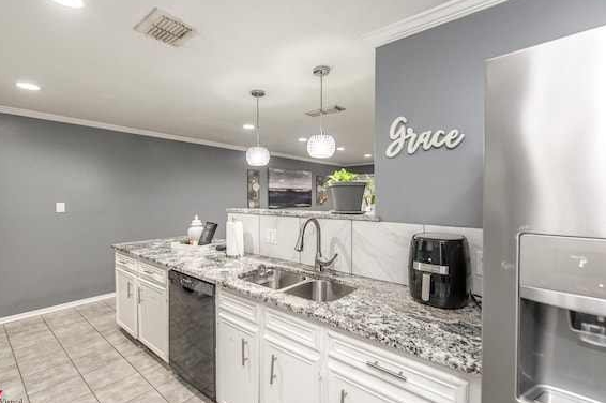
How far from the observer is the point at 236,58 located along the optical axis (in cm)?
209

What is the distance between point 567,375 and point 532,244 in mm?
353

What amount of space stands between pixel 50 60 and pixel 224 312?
225cm

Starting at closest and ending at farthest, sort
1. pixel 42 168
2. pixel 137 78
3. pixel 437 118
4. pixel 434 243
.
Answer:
pixel 434 243 → pixel 437 118 → pixel 137 78 → pixel 42 168

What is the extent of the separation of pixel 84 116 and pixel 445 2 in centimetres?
408

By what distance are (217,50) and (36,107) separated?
2714 mm

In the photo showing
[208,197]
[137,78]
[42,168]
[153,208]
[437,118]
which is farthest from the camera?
[208,197]

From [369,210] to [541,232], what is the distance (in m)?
1.54

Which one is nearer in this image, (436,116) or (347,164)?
(436,116)

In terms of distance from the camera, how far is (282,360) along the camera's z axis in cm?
145

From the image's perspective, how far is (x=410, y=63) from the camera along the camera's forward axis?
1.70 meters

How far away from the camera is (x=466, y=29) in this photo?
150cm

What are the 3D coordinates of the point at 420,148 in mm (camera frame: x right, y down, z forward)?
(697, -316, 1676)

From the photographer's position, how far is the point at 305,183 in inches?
294

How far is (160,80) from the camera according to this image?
2470 mm

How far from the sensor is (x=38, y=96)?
9.37 ft

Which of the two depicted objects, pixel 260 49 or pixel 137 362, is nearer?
pixel 260 49

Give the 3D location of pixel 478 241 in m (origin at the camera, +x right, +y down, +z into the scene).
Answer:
(0.90, 0.21, 1.45)

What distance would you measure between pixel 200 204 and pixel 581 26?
510 cm

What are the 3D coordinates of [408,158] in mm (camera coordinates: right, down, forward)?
(644, -266, 1722)

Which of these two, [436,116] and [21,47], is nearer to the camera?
[436,116]

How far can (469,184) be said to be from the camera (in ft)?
4.94

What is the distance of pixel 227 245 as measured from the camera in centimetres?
242
